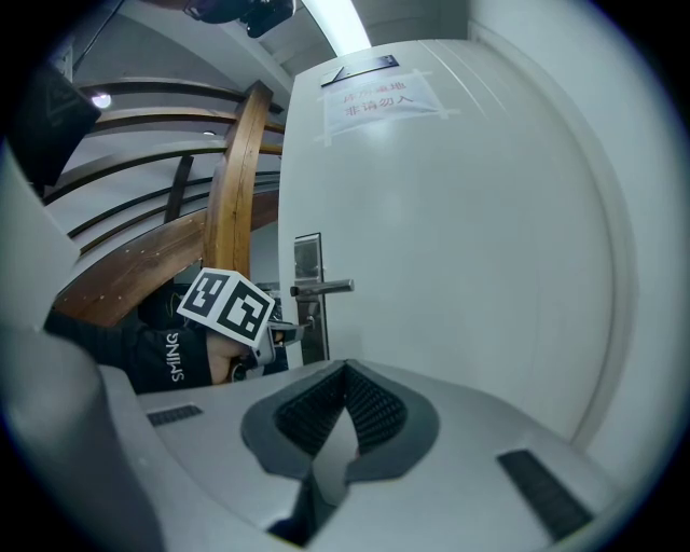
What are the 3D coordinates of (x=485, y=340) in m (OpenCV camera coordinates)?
(0.257, 0.116, 0.235)

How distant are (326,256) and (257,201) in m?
0.776

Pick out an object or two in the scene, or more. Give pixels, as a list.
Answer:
- paper notice (374, 102)

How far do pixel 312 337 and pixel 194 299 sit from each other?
25.5cm

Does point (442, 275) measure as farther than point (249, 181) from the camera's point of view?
No

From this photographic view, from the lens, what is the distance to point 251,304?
0.176 metres

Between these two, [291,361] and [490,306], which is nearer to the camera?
[490,306]

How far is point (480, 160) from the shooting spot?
235mm

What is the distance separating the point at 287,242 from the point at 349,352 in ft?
0.975

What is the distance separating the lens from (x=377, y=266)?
0.310 metres

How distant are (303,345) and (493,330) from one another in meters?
0.399

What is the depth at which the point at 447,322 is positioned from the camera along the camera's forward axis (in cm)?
26.3

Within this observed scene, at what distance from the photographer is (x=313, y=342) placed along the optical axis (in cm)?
35.3

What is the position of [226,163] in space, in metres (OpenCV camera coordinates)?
(-0.505, -0.484, 0.513)

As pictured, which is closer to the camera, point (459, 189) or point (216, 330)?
point (216, 330)

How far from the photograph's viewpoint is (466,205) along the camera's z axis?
251 millimetres

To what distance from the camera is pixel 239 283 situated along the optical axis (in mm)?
168

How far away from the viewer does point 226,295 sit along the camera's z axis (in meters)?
0.152
